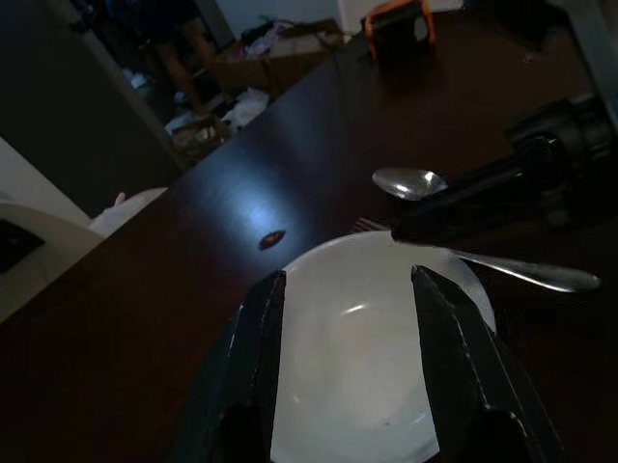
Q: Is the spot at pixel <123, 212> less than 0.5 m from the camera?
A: no
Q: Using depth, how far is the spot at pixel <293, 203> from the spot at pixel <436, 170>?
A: ~0.154 m
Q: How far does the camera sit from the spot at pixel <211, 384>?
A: ~0.069 m
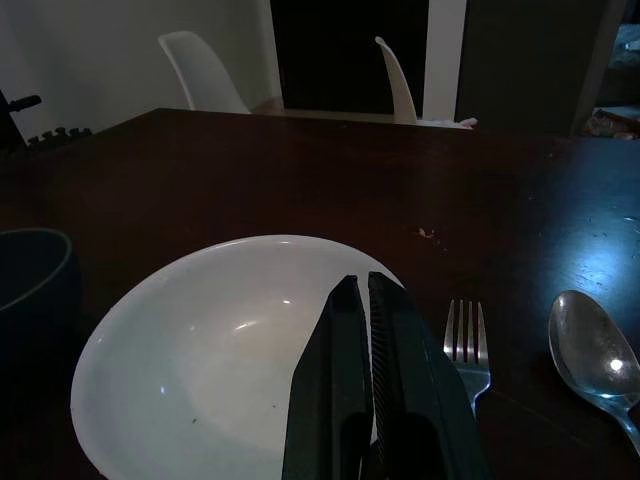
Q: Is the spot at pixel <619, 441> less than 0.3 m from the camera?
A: yes
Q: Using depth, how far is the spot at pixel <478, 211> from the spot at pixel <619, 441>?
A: ~0.231 m
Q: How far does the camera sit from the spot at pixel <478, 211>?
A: ~0.389 m
